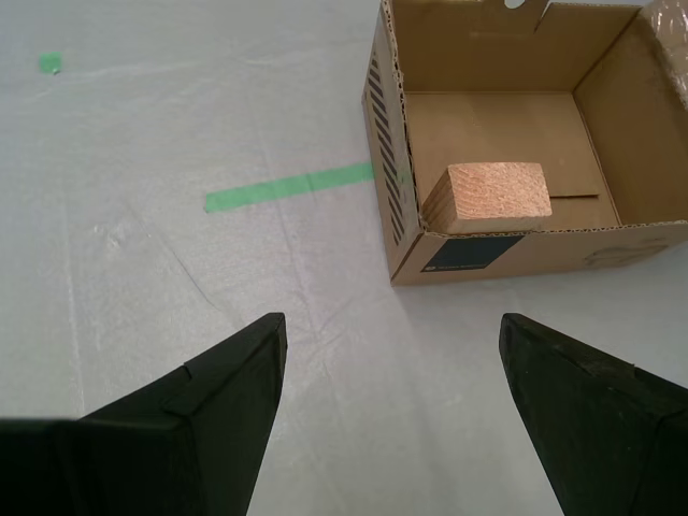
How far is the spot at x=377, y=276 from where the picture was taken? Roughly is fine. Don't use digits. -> thirty-six centimetres
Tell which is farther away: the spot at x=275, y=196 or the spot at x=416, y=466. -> the spot at x=275, y=196
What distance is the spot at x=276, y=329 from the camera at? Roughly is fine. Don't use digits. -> ten centimetres
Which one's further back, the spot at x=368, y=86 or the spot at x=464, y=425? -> the spot at x=368, y=86
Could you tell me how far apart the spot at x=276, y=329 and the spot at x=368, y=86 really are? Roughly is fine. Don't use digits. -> thirty-four centimetres
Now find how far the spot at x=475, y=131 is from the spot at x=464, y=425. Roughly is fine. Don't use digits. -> twenty-seven centimetres
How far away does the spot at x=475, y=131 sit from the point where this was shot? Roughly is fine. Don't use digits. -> forty-two centimetres
